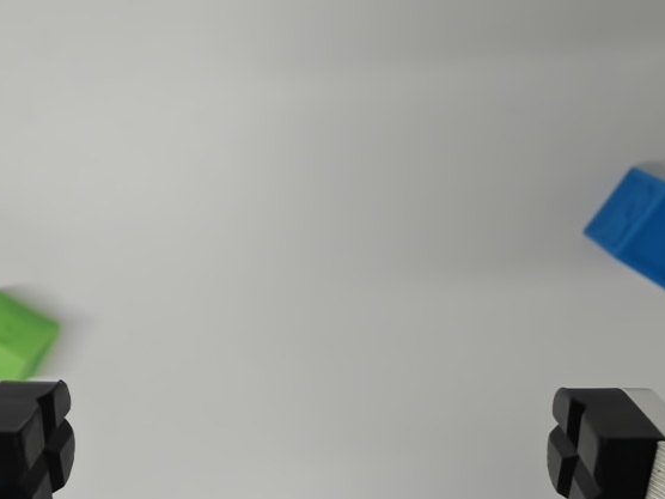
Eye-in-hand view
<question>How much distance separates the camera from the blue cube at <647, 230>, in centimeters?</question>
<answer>37.1 cm</answer>
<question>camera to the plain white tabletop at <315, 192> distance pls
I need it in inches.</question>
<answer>16.5 in</answer>
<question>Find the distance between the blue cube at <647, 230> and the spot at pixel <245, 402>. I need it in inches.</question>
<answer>12.0 in</answer>
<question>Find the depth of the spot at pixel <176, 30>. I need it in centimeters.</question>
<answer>38.8 cm</answer>
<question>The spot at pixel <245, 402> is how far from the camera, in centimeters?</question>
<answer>47.2 cm</answer>
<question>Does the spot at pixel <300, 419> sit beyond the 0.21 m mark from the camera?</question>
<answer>yep</answer>
